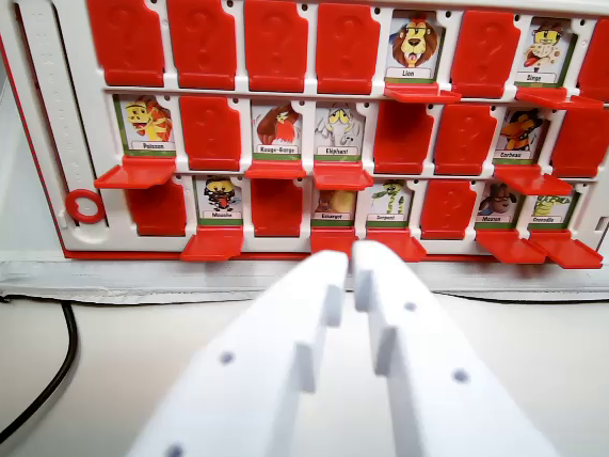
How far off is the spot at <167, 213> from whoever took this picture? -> Approximately 19.7 centimetres.
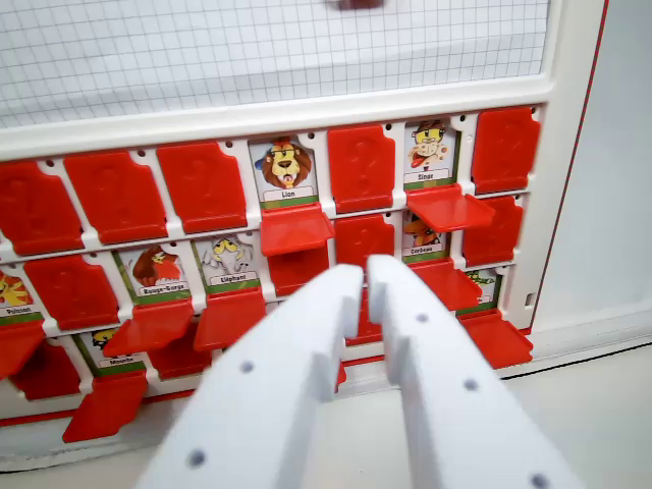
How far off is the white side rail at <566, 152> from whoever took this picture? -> Approximately 15.6 centimetres.
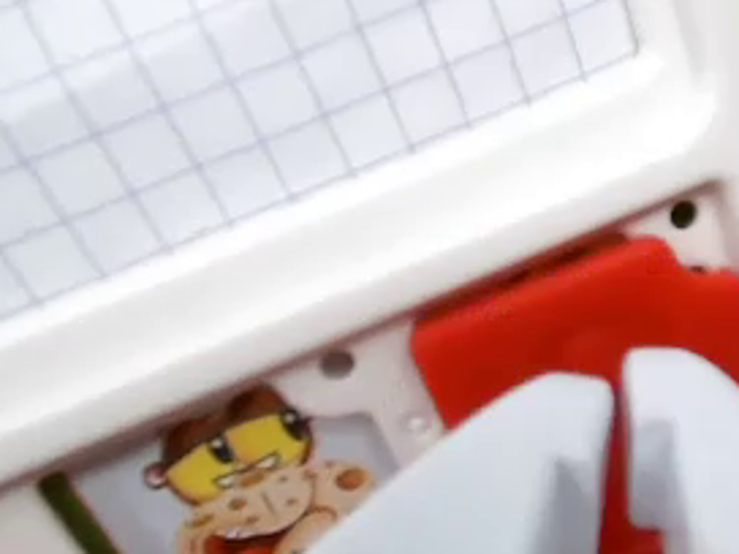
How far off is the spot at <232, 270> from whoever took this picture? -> Approximately 7.3 centimetres.
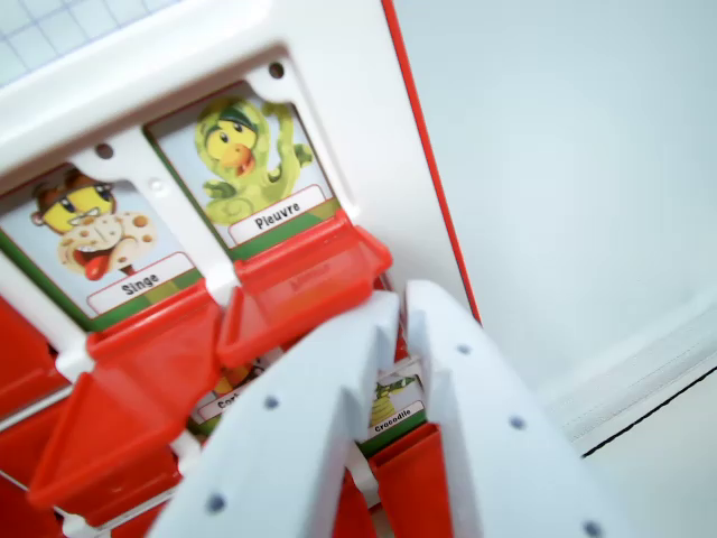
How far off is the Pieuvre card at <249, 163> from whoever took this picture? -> Approximately 7.7 centimetres.
